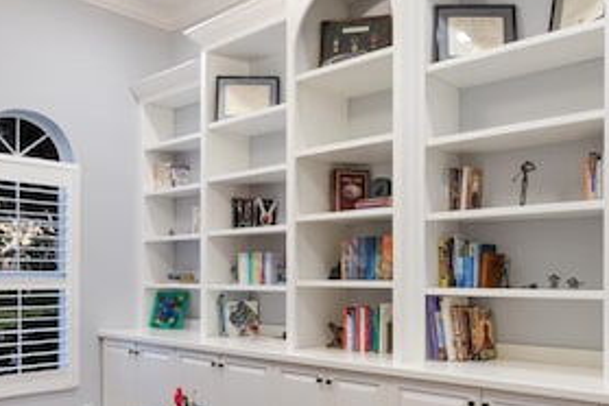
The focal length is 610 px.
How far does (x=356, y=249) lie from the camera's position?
129 inches

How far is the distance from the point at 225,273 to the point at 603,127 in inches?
100

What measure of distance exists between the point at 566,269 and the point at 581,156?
51 cm

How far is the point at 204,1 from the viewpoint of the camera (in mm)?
4667

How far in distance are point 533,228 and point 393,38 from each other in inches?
44.1

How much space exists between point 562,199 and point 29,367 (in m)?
3.43

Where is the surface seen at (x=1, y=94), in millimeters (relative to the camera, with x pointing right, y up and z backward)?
(-1915, 659, -4064)

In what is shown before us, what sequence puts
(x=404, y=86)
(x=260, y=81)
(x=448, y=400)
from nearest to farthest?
(x=448, y=400), (x=404, y=86), (x=260, y=81)

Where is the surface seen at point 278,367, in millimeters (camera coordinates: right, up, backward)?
(-132, -871, -3100)

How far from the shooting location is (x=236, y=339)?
379cm

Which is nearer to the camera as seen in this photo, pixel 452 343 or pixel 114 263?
pixel 452 343

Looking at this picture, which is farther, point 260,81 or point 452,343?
point 260,81

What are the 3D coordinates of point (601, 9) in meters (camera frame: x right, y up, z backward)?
(1.20, 0.76, -2.48)

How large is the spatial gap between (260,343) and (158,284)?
1.35 metres

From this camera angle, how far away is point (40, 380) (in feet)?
13.2

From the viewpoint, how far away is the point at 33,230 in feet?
13.6

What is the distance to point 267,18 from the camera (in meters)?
3.79

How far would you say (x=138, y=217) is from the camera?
185 inches

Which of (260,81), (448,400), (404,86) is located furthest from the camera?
(260,81)

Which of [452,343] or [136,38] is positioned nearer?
[452,343]

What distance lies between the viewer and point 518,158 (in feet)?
9.55

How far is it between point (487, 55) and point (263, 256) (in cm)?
185

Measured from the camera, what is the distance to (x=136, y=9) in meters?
4.77
